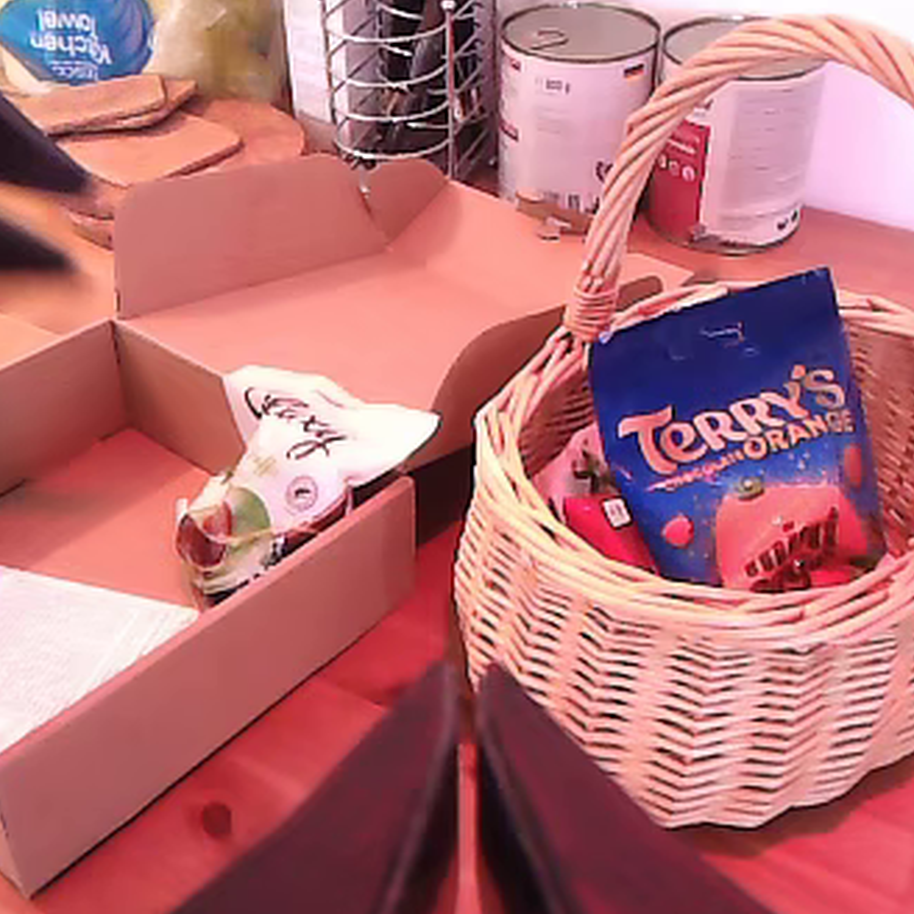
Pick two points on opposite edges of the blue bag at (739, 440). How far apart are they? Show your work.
True size ≈ 9.7 cm
Edges: (605, 468), (864, 416)
Apparent size = √((864 - 605)² + (468 - 416)²) = 264 px
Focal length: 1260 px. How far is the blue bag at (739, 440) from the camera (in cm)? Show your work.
Distance from the camera = focal length × true size / apparent size = 1260 × 9.7 / 264 = 46.3 cm
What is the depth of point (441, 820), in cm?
10.6
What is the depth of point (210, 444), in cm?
61.5
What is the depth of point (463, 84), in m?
0.847
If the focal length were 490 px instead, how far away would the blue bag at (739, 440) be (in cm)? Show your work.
Distance from the camera = focal length × true size / apparent size = 490 × 9.7 / 264 = 18.0 cm
